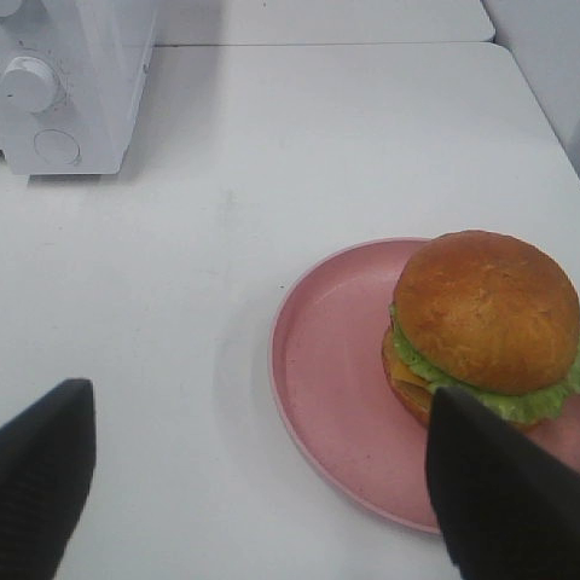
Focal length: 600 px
Q: Which way is the burger, left or right of the gripper jaws?
A: right
Q: In 3D, how far are the fingertips from the pink plate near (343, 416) in m?
A: 0.267
Q: Lining up with the round button near (29, 79) — what's the left/right and up/down move for the gripper in m? Positive means right and up.
A: -0.161, +0.044
Q: If the hand keeps moving straight where it points, how far until the fingertips are level with the round button near (29, 79) in m?
A: 0.351
Q: How far must the jaws travel forward to reach the level of the burger in m?
A: 0.187
